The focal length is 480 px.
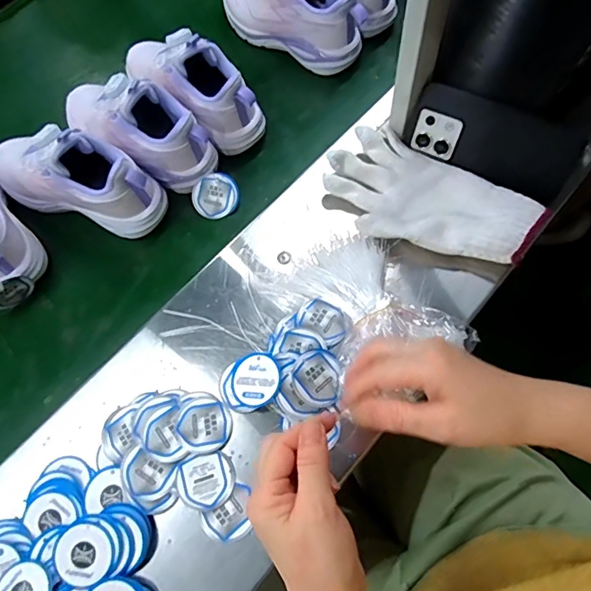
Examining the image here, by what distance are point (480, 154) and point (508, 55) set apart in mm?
93

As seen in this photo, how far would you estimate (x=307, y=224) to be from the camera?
504mm

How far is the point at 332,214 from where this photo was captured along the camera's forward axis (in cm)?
51.2

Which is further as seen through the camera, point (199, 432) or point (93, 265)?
point (93, 265)

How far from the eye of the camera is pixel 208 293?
485 millimetres

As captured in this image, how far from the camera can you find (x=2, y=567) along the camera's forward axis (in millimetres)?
387

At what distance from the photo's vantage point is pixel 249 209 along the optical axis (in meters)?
0.547

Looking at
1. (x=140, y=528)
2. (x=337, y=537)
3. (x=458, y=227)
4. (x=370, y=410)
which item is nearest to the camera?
(x=337, y=537)

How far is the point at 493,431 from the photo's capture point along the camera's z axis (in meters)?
0.304

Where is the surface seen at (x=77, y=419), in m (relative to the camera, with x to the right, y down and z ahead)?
(-0.201, 0.114, 0.445)

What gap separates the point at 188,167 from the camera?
0.526 m

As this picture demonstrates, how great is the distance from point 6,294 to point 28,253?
4.8 centimetres

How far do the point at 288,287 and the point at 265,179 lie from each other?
0.516 feet

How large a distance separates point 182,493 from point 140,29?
0.625 meters

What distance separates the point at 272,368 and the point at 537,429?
8.49 inches

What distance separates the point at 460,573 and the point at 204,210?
1.416 ft

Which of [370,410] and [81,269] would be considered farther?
[81,269]

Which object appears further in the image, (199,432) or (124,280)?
(124,280)

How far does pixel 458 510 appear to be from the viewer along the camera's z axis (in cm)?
49.0

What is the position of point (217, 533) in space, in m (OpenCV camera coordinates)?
(-0.063, 0.192, 0.395)

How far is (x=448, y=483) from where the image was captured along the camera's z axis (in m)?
0.502

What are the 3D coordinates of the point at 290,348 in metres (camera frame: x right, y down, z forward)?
(-0.005, 0.049, 0.444)

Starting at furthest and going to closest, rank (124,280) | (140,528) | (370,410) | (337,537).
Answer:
(124,280), (140,528), (370,410), (337,537)
